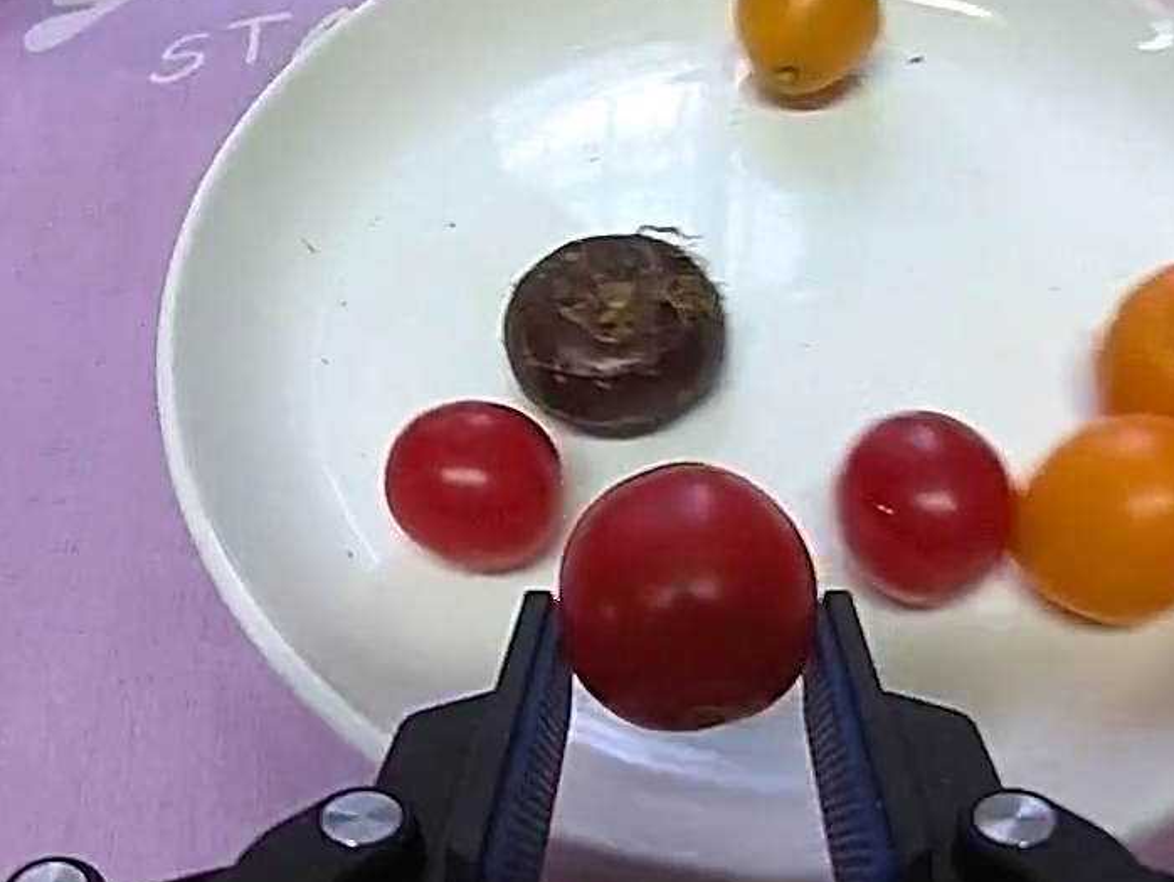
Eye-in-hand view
Would `dist(the red tomato at (683, 581)) < dist(the brown chestnut-like fruit at (618, 322))` evaluate to true, with dist measured from the camera?
=> yes
If this were one lens of a stereo pair, which would show the larger disparity between left and right images: the red tomato at (683, 581) or the brown chestnut-like fruit at (618, 322)?
=> the red tomato
If y increases upward from the bottom of the image, is the y of the brown chestnut-like fruit at (618, 322) minus the y of the red tomato at (683, 581) negative or positive?
=> positive
